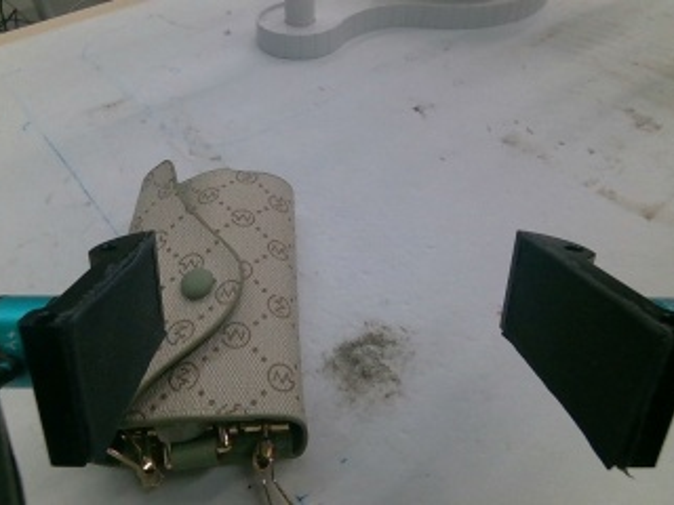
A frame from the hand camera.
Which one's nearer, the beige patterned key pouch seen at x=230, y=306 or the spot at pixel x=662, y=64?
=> the beige patterned key pouch seen at x=230, y=306
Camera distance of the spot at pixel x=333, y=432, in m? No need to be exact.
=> 0.14m
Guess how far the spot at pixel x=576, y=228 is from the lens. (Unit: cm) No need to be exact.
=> 20cm
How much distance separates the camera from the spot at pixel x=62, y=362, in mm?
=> 63mm
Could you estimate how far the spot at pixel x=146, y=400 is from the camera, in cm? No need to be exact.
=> 12cm
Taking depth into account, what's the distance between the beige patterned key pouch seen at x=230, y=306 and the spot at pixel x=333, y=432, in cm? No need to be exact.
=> 5cm
